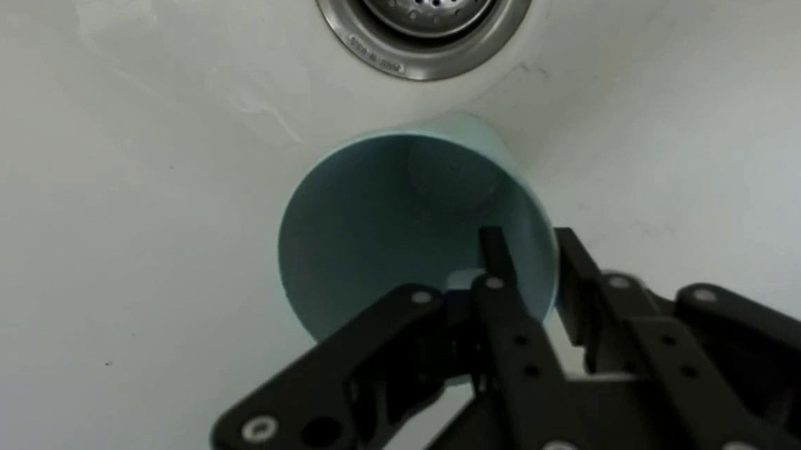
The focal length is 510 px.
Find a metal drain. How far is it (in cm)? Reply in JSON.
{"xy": [417, 63], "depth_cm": 28.0}
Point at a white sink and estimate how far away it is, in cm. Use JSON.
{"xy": [159, 227], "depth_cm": 30.7}
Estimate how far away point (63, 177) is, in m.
0.294
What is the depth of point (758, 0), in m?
0.242
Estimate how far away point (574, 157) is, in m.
0.286
